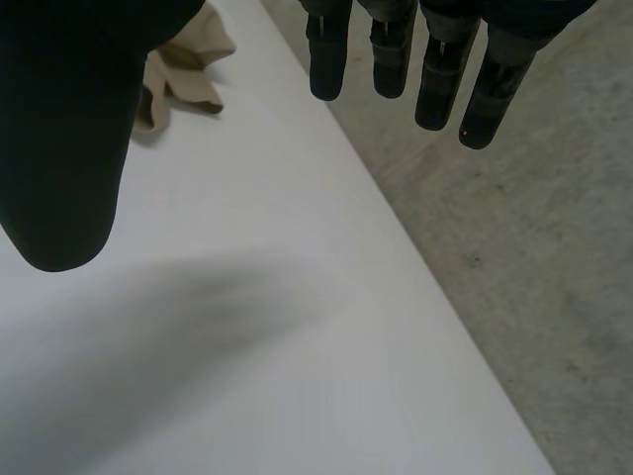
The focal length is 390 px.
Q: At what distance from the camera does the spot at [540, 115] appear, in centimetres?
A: The camera is 56 cm from the spot at [540, 115].
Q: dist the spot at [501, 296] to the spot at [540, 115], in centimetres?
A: I get 28 cm.
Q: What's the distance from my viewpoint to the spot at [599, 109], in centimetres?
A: It's about 52 cm away.
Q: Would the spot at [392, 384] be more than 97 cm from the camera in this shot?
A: no
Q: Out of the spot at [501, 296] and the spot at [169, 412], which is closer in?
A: That's the spot at [169, 412].
